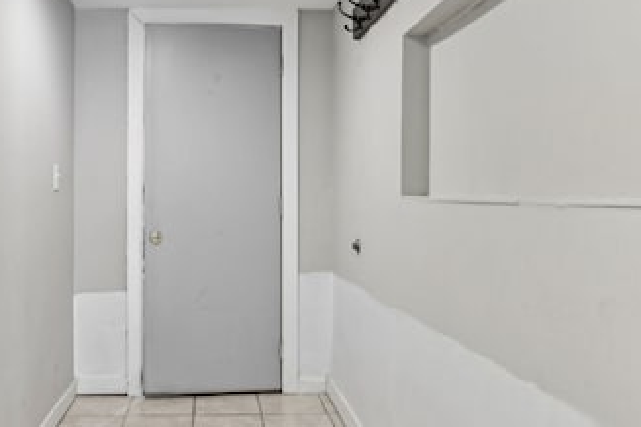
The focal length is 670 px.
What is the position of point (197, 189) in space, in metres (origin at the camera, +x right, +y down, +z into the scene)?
(-0.72, -0.14, 3.80)

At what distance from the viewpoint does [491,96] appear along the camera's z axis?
1.86m

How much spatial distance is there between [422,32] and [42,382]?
227 cm

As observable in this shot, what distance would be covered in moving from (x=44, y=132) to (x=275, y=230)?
1456 millimetres

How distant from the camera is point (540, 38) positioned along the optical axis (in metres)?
1.58

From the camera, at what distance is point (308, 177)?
397 centimetres

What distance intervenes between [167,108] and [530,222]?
264 cm

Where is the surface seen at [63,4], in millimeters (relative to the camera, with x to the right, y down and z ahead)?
(-1375, -1123, 3412)

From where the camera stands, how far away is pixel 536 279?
5.03 ft

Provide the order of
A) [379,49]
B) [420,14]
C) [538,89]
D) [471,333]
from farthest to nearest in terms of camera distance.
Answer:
[379,49], [420,14], [471,333], [538,89]

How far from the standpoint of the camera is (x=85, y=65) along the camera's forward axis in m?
3.70

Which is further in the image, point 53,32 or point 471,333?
point 53,32

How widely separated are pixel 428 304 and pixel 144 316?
6.82 ft

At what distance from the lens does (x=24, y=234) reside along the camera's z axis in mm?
2689

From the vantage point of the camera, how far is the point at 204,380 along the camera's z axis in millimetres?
3844

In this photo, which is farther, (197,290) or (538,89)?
(197,290)

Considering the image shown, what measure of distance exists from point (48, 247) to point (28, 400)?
28.7 inches

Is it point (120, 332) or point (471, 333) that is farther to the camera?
point (120, 332)

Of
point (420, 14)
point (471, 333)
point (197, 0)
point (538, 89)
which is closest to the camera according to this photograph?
point (538, 89)

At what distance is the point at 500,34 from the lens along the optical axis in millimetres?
1804

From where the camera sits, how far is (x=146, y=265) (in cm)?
376

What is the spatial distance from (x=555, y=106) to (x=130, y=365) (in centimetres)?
298

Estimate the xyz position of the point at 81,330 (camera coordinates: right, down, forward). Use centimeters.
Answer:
(-138, 67, 371)
